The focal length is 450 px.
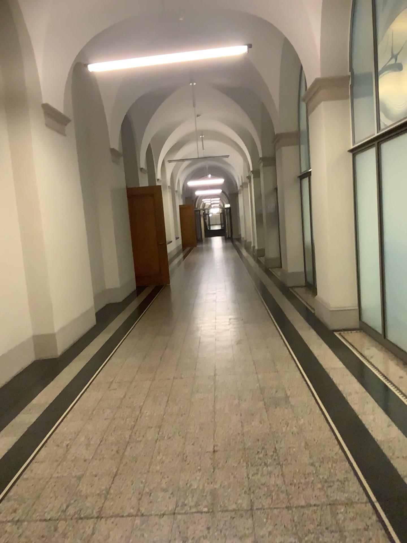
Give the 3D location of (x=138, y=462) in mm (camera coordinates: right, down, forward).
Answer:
(-422, 1221, 2873)

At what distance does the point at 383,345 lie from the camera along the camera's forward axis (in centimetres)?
487

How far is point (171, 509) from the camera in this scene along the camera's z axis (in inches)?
94.1

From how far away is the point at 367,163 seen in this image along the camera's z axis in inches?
191

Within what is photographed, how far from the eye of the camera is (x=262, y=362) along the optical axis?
4.63 meters

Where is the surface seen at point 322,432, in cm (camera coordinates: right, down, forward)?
(80, 110, 306)

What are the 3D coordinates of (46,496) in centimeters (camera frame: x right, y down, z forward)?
(-89, 128, 257)

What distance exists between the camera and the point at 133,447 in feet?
10.1

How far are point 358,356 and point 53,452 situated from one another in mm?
3024

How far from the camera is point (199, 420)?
3.43 meters

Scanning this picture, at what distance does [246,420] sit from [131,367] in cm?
176

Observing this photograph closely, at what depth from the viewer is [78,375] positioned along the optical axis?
4.64 m

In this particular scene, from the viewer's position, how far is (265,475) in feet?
8.59

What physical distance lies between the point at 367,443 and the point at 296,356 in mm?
1873

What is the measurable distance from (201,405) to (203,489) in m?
1.18

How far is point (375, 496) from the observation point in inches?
93.2
